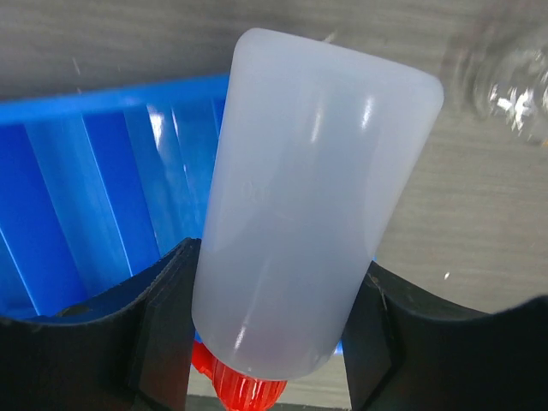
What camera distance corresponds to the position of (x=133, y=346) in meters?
0.074

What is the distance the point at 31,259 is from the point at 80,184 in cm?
7.0

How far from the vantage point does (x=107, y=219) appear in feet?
0.971

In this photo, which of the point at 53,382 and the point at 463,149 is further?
the point at 463,149

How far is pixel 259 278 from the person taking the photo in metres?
0.097

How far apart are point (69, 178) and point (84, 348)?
0.894ft

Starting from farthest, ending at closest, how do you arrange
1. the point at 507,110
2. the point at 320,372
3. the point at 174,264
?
the point at 320,372 > the point at 507,110 > the point at 174,264

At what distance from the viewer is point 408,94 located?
7.7cm

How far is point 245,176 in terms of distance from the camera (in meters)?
0.089

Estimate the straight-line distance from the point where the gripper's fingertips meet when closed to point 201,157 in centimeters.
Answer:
15.2

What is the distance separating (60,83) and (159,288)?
24.5cm

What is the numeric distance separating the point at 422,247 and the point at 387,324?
0.256m

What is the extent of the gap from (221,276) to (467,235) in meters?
0.282

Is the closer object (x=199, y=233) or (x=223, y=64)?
(x=223, y=64)

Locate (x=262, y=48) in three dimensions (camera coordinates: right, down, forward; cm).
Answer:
(-0.3, -3.7, 7.8)

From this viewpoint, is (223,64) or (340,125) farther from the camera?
(223,64)

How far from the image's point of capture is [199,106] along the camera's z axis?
0.262 metres

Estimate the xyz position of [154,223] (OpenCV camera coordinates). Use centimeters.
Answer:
(-10.7, 1.5, 29.8)

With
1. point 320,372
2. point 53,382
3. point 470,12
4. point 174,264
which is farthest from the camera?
point 320,372

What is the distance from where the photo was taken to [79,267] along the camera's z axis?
1.012 ft

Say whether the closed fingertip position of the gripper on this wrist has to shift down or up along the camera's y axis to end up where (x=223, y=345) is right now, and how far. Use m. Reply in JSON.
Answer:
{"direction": "down", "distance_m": 0.027}

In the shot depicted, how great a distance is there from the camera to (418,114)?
7.9 cm

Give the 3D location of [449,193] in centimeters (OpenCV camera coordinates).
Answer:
(15.2, -1.2, 29.2)

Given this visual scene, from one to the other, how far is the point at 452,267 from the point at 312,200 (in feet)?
0.945

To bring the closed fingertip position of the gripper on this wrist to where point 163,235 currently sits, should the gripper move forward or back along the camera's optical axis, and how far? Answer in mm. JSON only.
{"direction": "forward", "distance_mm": 152}

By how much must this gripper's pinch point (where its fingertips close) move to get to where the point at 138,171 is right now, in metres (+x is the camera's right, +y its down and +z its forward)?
(-0.110, -0.048, 0.130)

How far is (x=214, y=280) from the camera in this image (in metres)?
0.103
